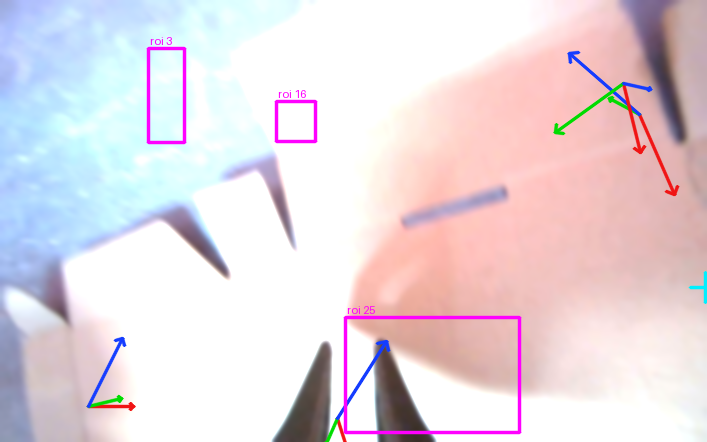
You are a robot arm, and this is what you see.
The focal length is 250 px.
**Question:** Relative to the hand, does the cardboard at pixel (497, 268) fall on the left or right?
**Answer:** right

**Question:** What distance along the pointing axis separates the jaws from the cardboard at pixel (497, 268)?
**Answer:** about 1.8 centimeters

